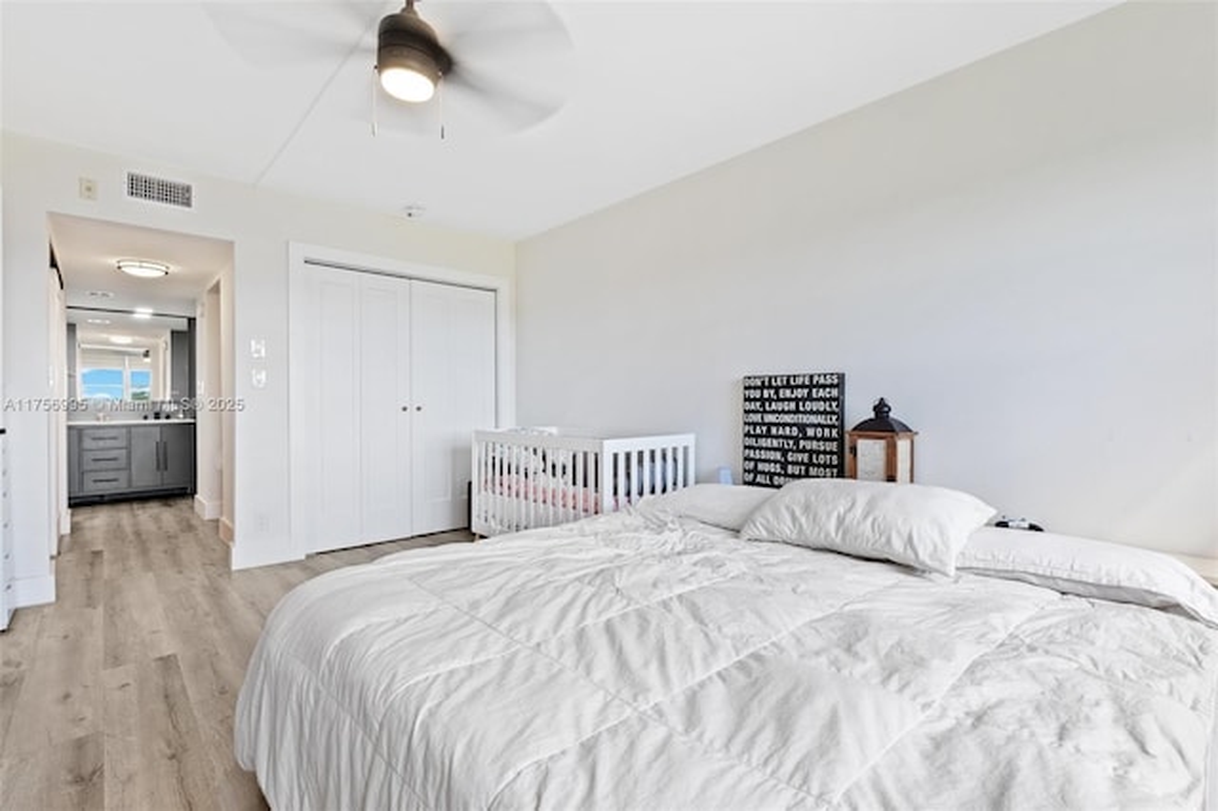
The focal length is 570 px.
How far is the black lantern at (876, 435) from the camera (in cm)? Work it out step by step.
Opposite edges: (882, 396), (882, 481)
Actual size: about 34.6 cm
Size in the image = 481 - 396 = 85 px
Depth = focal length * actual size / size in the image = 570 * 34.6 / 85 = 232.0 cm
